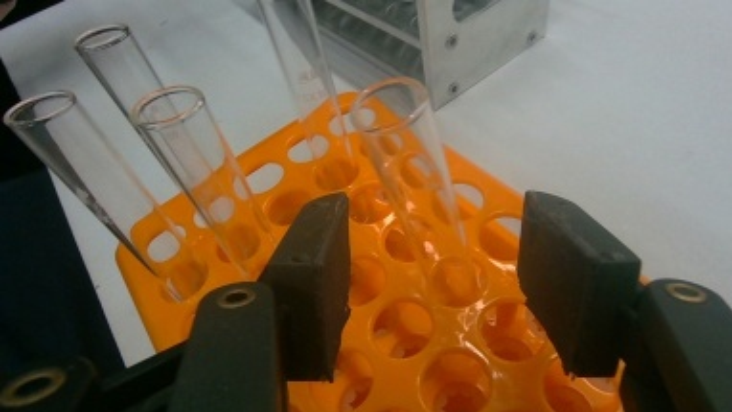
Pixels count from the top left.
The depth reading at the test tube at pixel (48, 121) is 9.7 centimetres.
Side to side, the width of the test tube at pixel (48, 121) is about 1.5 centimetres.
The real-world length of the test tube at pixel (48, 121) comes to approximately 7.1 centimetres.
